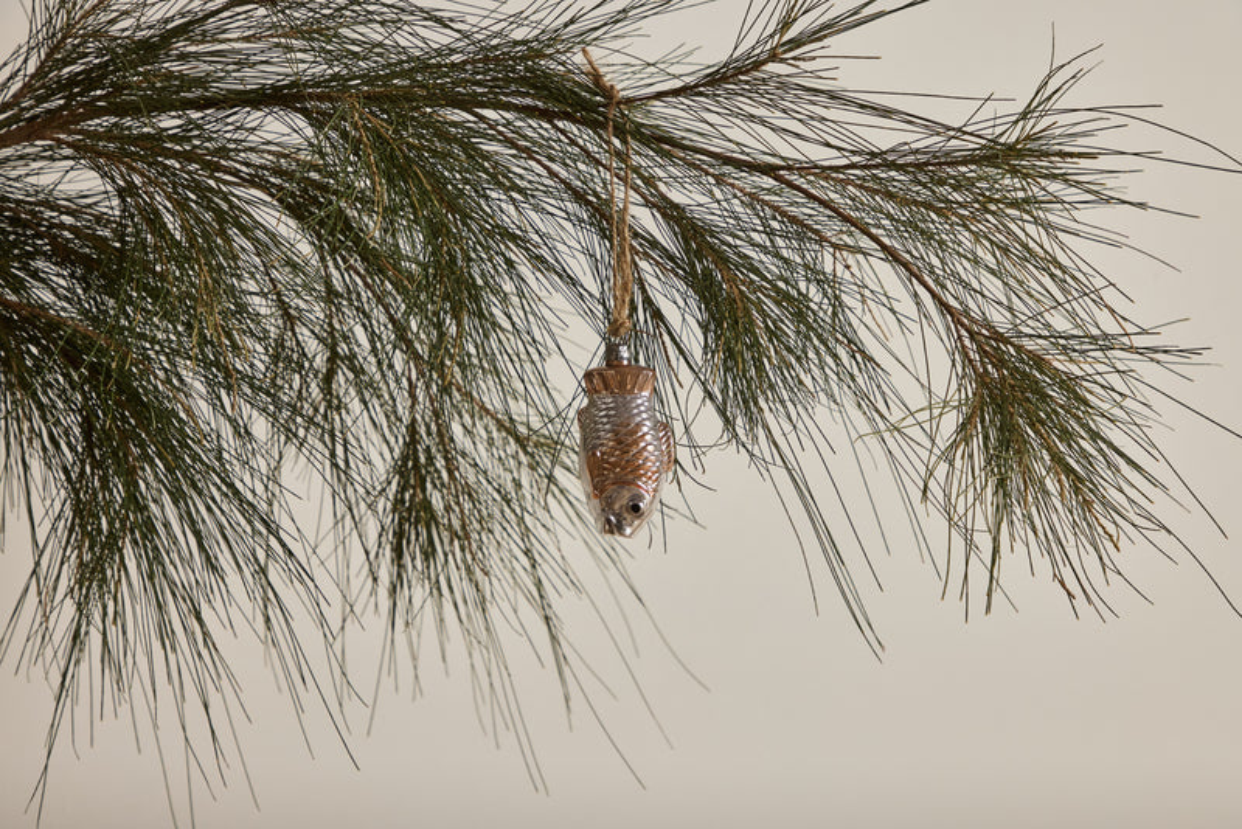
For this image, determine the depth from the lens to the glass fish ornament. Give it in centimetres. 82.0cm
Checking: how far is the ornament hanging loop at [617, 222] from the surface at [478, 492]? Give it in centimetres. 20.3cm
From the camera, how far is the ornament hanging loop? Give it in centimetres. 87.1cm
